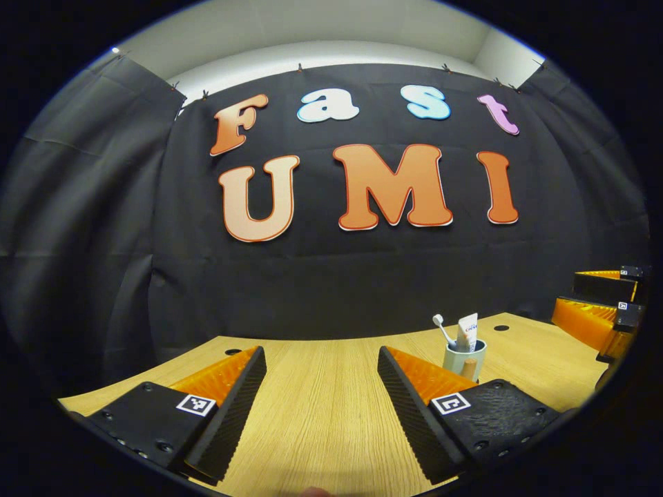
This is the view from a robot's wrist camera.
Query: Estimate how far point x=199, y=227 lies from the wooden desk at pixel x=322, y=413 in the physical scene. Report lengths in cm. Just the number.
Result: 86.4
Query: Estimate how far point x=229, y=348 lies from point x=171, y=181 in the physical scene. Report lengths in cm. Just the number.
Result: 91.7
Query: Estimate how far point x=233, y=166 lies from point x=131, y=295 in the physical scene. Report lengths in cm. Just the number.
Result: 81.2
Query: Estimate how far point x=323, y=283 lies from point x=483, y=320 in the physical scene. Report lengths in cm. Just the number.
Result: 68.7
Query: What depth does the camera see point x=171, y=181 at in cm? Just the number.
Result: 83.0
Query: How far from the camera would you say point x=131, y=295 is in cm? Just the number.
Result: 66.5
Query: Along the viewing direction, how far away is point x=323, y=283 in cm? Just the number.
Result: 74.8
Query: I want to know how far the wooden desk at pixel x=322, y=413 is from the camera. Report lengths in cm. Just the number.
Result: 33.9
